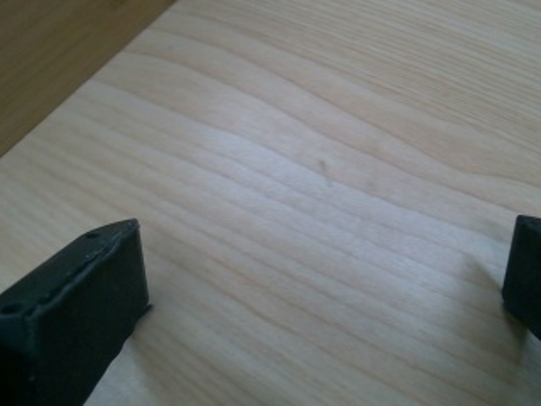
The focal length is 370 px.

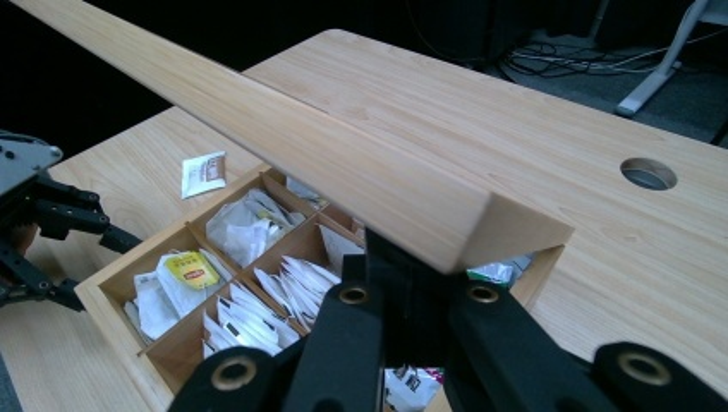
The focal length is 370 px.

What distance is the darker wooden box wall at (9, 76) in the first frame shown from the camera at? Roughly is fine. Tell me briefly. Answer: Its depth is about 11 centimeters.
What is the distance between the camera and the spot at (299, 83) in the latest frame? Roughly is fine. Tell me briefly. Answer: Roughly 55 centimeters.
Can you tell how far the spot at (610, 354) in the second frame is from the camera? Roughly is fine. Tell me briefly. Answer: About 6 centimeters.
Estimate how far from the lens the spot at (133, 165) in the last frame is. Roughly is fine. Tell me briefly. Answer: Its depth is about 45 centimeters.
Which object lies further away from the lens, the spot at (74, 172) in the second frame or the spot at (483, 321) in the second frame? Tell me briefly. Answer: The spot at (74, 172) in the second frame is further.
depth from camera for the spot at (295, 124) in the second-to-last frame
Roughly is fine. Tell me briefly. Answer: Maybe 12 centimeters.
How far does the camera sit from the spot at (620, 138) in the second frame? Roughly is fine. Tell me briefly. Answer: Depth: 42 centimeters.
